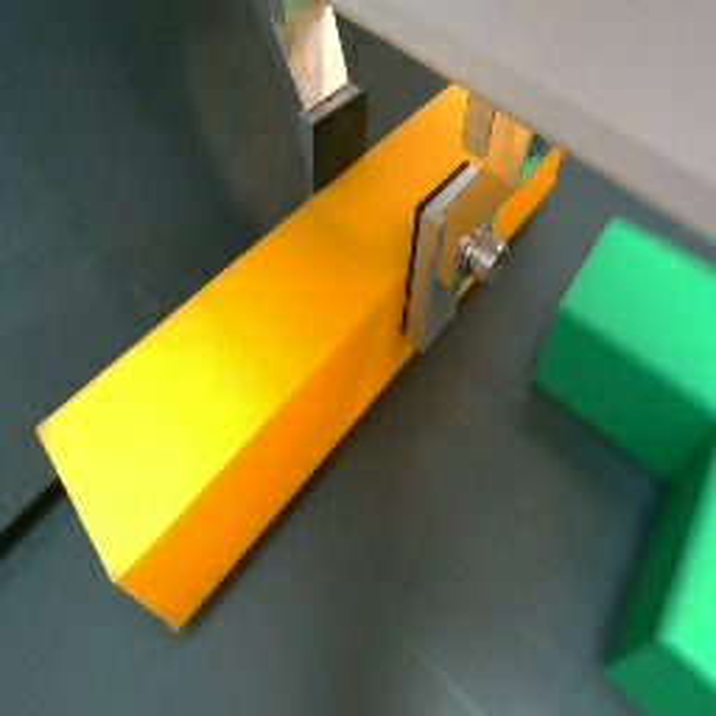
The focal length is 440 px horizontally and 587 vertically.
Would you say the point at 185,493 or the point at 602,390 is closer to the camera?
the point at 185,493

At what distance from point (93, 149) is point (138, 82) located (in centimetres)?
2.5

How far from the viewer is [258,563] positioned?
0.438 feet

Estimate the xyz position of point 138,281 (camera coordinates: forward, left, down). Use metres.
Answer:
(0.152, 0.074, -0.021)

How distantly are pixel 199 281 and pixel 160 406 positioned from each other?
71 millimetres

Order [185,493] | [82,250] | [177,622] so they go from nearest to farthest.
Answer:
[185,493] < [177,622] < [82,250]

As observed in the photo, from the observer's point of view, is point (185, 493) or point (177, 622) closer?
point (185, 493)

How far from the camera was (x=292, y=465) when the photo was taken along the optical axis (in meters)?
0.12

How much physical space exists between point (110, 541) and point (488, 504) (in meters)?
0.11

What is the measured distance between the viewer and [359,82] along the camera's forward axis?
0.679 feet

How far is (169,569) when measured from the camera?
9.8 cm

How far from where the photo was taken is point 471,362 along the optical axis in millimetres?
168

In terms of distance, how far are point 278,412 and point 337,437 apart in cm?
3.6

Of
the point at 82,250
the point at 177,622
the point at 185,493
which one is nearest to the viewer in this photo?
the point at 185,493

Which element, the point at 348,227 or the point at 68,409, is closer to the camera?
the point at 68,409

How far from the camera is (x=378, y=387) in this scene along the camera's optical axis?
0.14 m

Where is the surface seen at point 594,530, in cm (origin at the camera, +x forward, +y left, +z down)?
(13.6, -7.7, 4.0)

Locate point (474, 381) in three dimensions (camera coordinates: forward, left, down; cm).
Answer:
(16.4, -4.7, 0.6)

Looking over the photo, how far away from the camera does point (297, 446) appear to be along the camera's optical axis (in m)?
0.12

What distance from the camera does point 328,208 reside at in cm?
13.4

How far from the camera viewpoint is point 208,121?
0.547 ft

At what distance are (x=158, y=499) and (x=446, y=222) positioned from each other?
80 millimetres

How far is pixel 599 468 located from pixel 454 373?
0.177 ft
